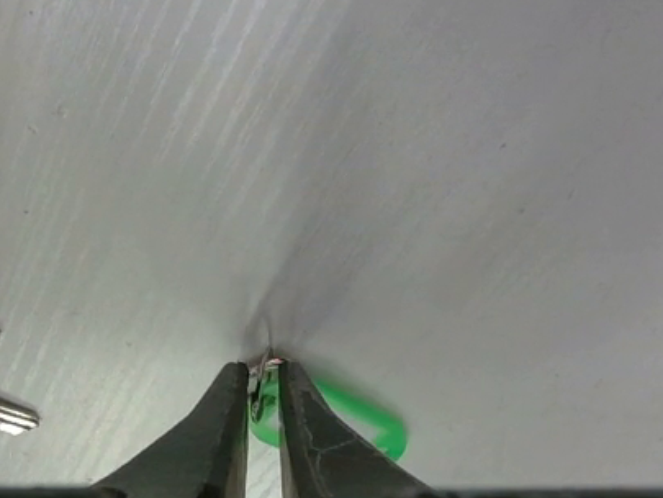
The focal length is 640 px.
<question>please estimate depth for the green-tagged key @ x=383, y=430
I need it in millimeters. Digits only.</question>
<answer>171</answer>
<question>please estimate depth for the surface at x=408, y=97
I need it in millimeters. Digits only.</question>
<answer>127</answer>
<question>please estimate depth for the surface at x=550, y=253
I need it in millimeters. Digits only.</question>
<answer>150</answer>
